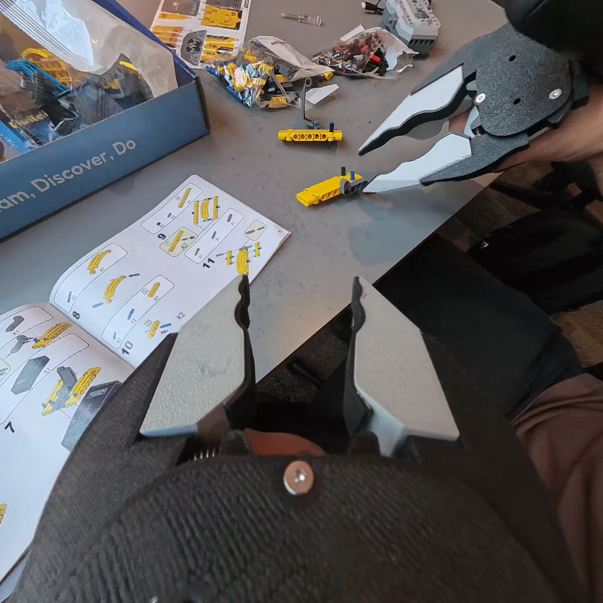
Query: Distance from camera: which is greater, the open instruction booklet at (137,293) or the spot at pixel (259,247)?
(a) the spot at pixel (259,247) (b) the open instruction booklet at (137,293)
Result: a
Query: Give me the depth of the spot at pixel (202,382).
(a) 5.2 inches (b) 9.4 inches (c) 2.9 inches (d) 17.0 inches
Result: c
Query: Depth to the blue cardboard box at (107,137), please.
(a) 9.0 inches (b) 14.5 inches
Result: a
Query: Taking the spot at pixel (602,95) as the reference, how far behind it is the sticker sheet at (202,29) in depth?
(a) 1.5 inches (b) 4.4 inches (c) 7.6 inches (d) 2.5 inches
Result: c
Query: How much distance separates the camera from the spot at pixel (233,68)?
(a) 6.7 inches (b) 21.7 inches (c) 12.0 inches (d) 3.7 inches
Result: c
